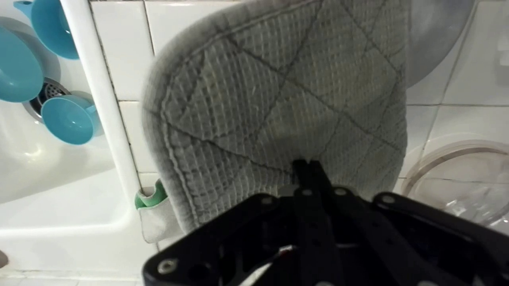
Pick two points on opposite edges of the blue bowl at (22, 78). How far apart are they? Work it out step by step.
Actual size ~ 11.2 cm
Edge pixels: (21, 41), (21, 101)
Size in the image = 101 - 41 = 60 px
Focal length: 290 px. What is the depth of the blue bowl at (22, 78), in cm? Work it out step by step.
Depth = focal length * actual size / size in the image = 290 * 11.2 / 60 = 54.1 cm
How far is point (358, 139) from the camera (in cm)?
18.4
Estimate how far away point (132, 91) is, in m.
0.35
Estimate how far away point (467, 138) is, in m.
0.37
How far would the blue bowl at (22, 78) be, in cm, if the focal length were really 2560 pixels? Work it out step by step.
Depth = focal length * actual size / size in the image = 2560 * 11.2 / 60 = 477.9 cm
